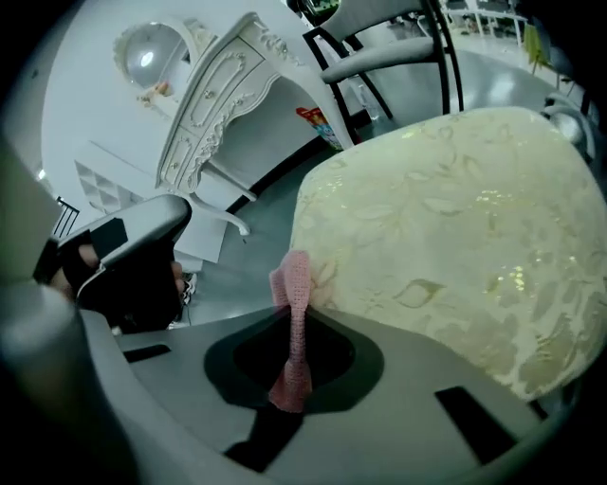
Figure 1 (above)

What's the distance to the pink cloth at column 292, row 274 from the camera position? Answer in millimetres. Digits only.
105

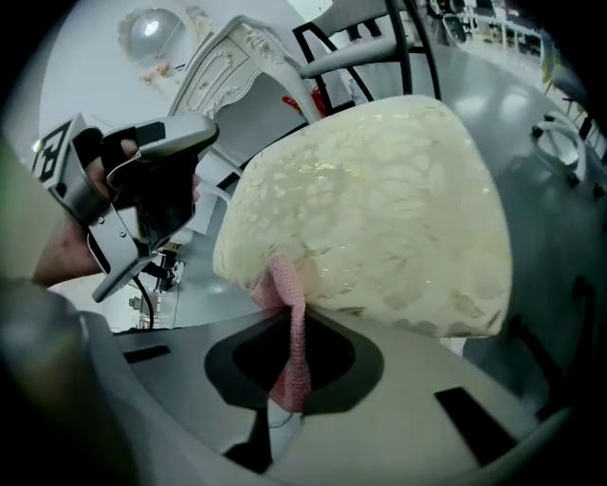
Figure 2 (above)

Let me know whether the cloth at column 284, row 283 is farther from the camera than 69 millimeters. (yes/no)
yes

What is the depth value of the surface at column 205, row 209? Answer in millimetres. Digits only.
1462

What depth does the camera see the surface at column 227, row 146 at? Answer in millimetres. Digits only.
1043

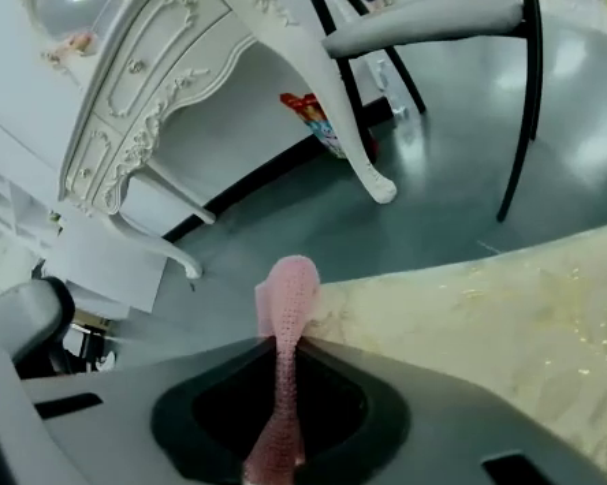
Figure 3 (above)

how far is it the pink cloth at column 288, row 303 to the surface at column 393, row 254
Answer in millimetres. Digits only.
487

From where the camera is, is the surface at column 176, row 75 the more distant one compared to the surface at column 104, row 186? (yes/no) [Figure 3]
no

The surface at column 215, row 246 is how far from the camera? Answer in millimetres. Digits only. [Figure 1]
1409

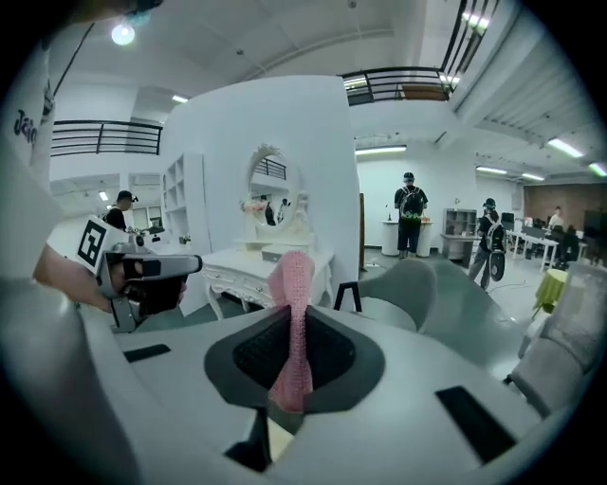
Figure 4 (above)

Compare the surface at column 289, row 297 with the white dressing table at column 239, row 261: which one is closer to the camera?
surface at column 289, row 297

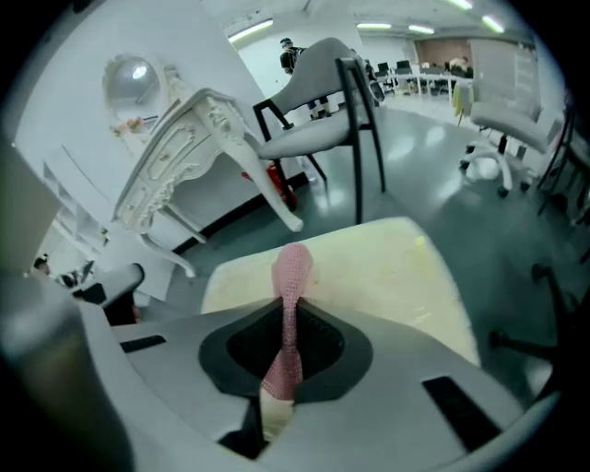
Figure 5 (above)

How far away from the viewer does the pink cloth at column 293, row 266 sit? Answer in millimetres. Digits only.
107

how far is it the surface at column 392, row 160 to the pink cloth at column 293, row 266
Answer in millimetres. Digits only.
1128

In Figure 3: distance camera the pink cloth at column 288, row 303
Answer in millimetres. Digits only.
105

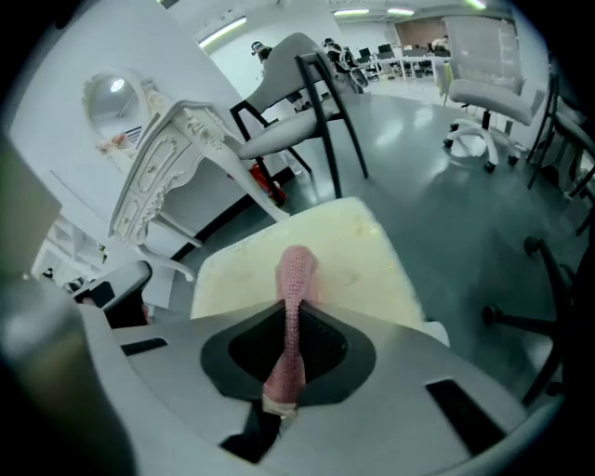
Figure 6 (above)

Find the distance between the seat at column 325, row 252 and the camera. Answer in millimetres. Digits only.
145

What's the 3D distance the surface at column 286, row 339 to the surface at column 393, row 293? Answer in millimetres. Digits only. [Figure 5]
97

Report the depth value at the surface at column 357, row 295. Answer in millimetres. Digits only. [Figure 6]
110

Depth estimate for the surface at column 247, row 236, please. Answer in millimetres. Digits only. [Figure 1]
1149

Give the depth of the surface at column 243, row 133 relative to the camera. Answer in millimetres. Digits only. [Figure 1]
809

